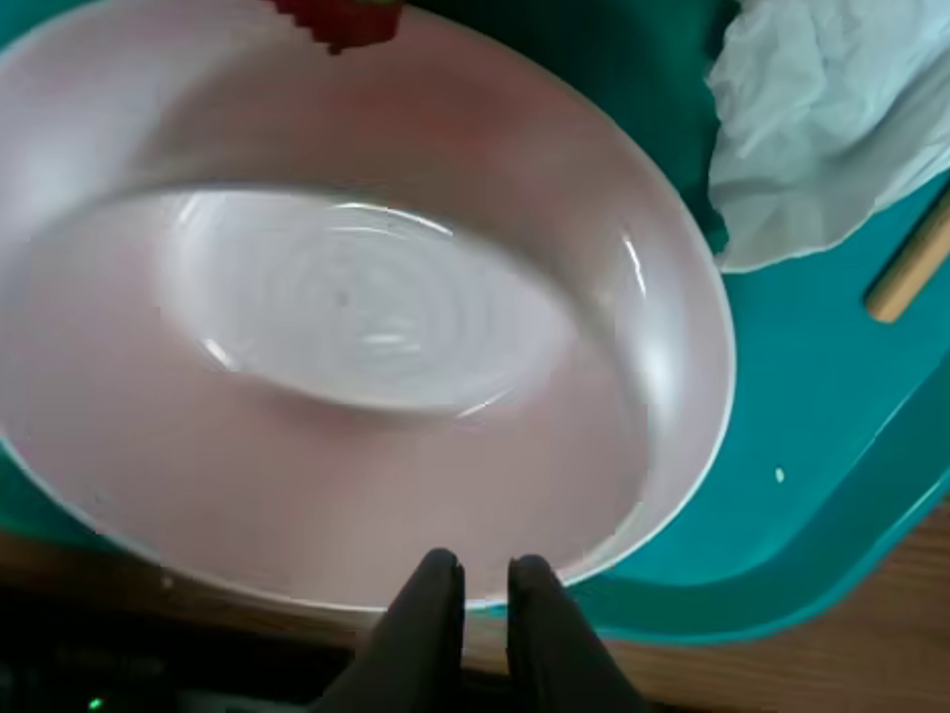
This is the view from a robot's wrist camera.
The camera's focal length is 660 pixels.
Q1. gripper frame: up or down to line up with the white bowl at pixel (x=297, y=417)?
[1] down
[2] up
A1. 1

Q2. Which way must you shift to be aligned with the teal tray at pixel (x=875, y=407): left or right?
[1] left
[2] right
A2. 2

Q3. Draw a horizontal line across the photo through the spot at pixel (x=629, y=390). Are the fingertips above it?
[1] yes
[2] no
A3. 2

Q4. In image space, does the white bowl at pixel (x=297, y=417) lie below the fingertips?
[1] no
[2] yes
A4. 1

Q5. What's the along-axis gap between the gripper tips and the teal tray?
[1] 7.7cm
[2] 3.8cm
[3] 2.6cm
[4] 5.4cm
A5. 1

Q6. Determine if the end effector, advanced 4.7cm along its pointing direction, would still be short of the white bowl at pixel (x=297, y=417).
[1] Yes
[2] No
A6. 1

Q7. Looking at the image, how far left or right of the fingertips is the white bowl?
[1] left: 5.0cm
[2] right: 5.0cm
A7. 1

